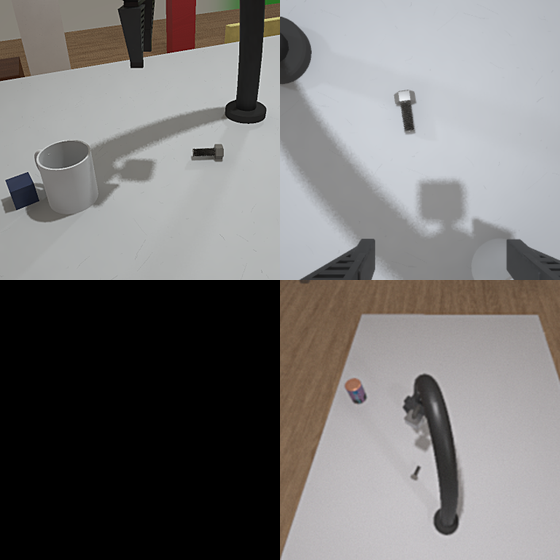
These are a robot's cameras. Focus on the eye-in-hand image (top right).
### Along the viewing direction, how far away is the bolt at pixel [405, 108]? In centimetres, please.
Approx. 31.7 cm.

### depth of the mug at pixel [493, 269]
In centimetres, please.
Approx. 27.2 cm.

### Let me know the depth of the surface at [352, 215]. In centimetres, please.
Approx. 33.1 cm.

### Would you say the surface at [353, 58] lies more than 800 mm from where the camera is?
Nope.

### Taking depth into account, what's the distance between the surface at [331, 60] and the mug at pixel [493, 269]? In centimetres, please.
Approx. 34.6 cm.

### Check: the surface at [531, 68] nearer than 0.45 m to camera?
Yep.

